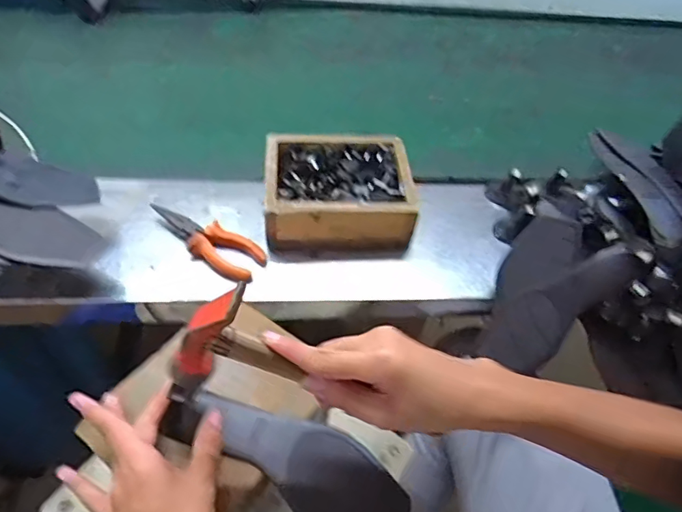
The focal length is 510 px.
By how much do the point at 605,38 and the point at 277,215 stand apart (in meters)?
0.927

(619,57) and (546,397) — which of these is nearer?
(546,397)

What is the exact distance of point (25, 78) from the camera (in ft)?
2.889

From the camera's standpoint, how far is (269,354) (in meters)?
0.353

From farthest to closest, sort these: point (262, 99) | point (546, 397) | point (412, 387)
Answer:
point (262, 99) > point (546, 397) > point (412, 387)

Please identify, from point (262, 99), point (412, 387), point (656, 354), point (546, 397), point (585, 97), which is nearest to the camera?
point (412, 387)

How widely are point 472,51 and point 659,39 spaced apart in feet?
1.531

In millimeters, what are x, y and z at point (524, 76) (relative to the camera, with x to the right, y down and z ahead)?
(390, -380, 1064)

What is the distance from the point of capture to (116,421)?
1.265ft

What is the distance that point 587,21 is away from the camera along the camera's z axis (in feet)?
3.560

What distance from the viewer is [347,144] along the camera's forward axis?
665mm

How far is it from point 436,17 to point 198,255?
2.561ft

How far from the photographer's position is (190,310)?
56.9 cm

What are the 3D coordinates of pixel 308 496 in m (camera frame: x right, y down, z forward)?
(-0.026, 0.196, 0.412)

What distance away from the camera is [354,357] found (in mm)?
339

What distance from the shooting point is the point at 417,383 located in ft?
1.113

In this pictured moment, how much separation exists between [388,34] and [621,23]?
0.536m

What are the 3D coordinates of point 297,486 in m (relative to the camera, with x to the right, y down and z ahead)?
(-0.036, 0.188, 0.413)

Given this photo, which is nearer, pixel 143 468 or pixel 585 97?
pixel 143 468

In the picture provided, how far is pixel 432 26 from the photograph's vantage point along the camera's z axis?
1062 mm

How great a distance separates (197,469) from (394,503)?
16.7 centimetres

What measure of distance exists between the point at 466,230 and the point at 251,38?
61.8 cm
